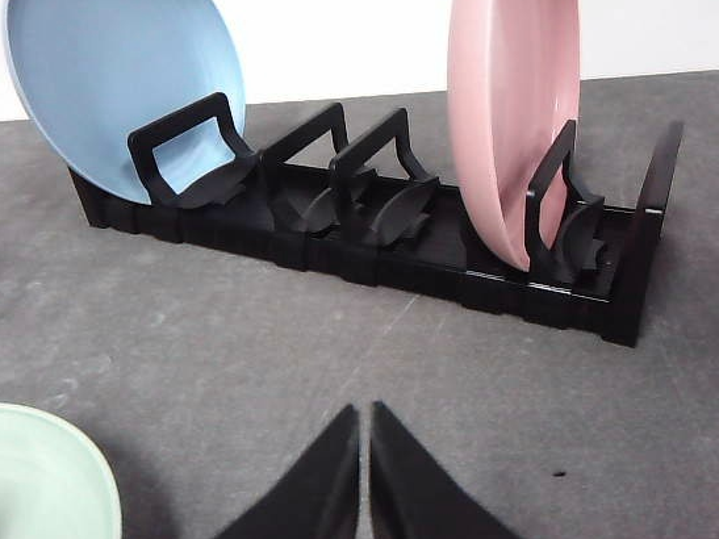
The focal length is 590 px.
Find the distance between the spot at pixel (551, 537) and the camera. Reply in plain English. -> Roughly 8.8 inches.
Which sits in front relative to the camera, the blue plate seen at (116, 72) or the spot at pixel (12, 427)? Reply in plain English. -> Pretty sure it's the spot at pixel (12, 427).
